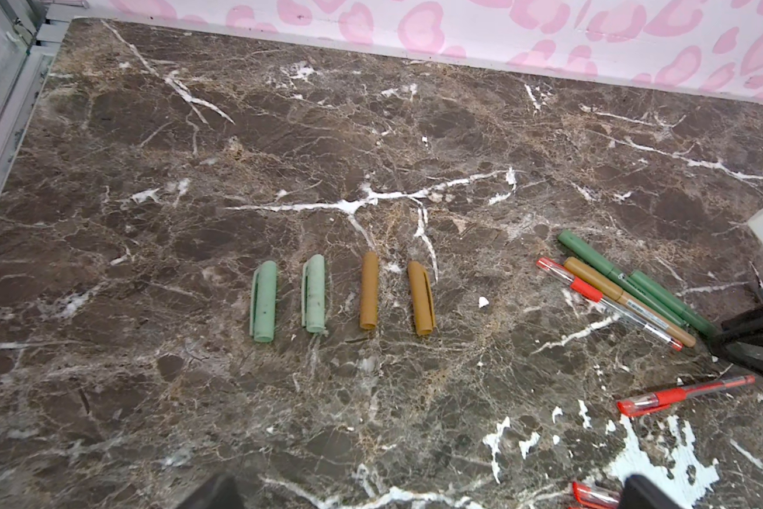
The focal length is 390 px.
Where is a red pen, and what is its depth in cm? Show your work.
Pixel: (550, 266)
Opposite edges: (538, 260), (679, 350)
Span in pixels = sqrt((679 - 538)^2 + (350 - 260)^2) = 167 px
Real span ≈ 15.2 cm
Distance = focal length * real span / span in pixels = 390 * 15.2 / 167 = 35.5 cm
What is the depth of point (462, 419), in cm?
29.5
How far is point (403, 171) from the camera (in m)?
0.385
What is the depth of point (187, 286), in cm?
29.2
